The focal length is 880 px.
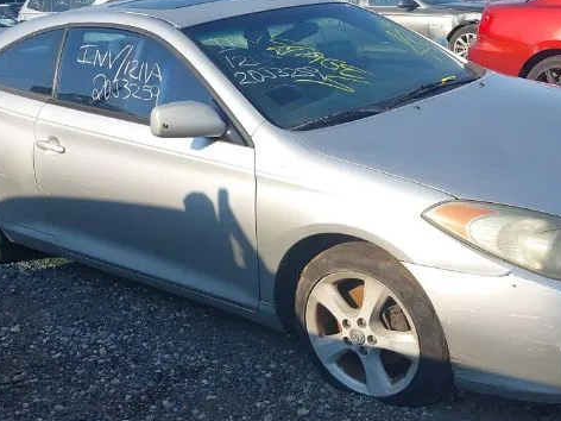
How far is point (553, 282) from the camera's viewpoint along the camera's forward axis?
299cm

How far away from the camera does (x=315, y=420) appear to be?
3.47 metres

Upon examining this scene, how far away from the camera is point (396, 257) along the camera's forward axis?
3.26 m

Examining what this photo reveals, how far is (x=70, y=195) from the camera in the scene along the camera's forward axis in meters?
4.58

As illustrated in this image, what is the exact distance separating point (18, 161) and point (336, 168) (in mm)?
2175

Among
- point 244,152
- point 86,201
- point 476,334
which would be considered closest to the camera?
point 476,334

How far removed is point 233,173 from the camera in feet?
12.5

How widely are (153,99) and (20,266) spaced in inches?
72.1

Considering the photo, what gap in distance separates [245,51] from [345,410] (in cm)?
176

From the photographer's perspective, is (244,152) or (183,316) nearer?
(244,152)

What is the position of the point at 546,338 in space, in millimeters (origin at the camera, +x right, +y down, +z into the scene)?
(915, 440, 3005)

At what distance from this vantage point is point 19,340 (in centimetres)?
446

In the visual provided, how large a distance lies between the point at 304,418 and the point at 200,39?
1.84 m

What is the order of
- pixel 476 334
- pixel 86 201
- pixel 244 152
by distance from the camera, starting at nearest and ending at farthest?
pixel 476 334 < pixel 244 152 < pixel 86 201

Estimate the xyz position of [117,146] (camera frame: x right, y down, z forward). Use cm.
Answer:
(-80, -31, 430)

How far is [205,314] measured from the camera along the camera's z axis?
179 inches

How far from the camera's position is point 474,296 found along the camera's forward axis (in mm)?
3088

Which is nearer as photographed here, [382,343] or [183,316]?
[382,343]

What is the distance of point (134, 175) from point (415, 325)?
1.64 metres

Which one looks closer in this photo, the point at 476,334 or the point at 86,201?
the point at 476,334

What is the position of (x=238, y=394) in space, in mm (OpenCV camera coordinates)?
(-179, 781, 3731)

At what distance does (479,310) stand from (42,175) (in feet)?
8.60

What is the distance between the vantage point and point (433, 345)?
10.7 ft
